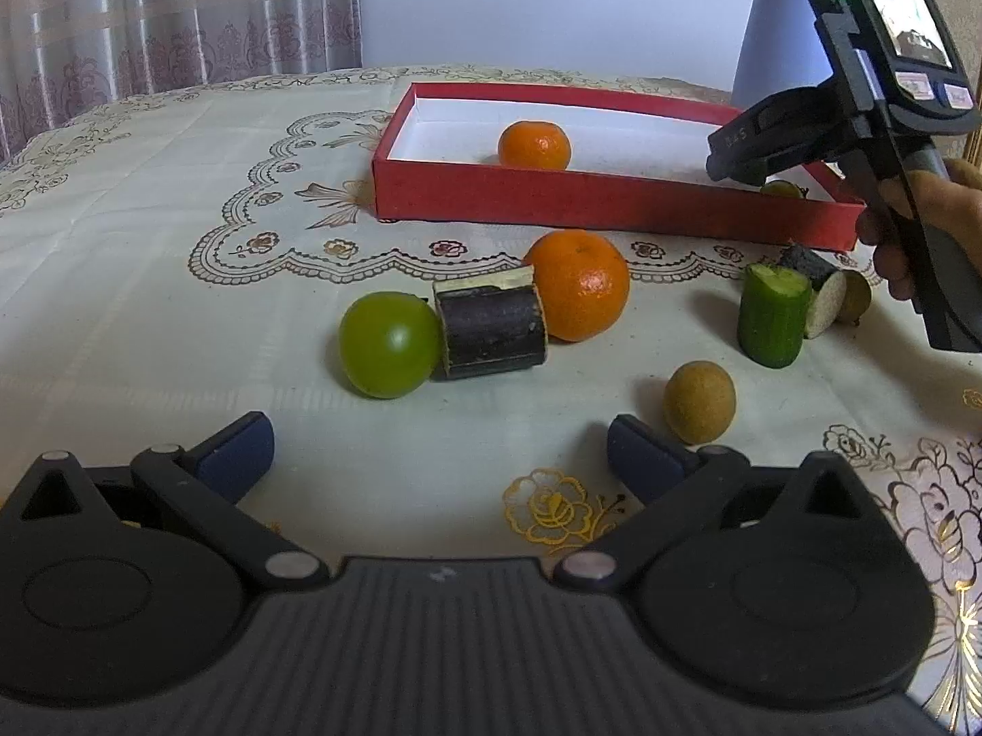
- The green tomato at (389, 334) width, in centimeters? Format: JSON
- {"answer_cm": 3.2}
